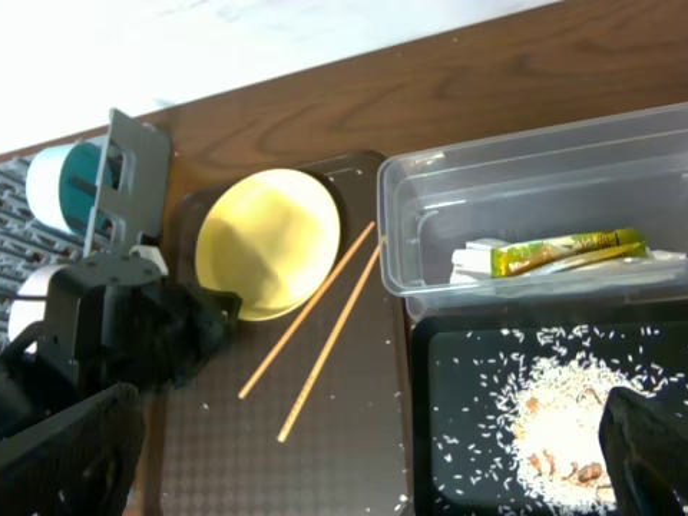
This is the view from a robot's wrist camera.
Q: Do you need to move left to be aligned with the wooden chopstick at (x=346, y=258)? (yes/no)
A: yes
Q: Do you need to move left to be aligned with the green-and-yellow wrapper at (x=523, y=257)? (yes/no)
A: no
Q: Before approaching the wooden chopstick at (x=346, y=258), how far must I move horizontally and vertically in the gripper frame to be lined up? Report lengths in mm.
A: 24 mm left; 148 mm down
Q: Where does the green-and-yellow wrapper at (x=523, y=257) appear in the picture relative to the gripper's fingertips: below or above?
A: above
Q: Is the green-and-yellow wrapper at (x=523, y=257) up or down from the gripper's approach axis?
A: down
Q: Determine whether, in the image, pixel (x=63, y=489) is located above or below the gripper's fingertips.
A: below
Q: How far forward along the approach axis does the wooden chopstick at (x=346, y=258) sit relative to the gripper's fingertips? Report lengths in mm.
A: 401 mm
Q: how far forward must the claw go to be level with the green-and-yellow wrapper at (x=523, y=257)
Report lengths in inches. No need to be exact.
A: 12 in
